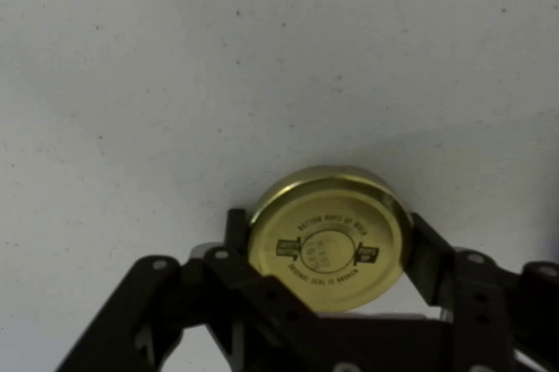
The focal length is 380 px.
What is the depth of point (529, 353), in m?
0.11
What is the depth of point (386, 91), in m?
0.14
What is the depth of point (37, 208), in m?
0.16
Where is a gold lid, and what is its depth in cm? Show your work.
Location: (331, 222)
Edge pixels: (269, 189), (396, 279)
Size in pixels = sqrt((396 - 269)**2 + (279 - 189)**2) = 156 px
Physical size ~ 6.4 cm
Depth = focal length * physical size / size in pixels = 380 * 6.4 / 156 = 15.6 cm
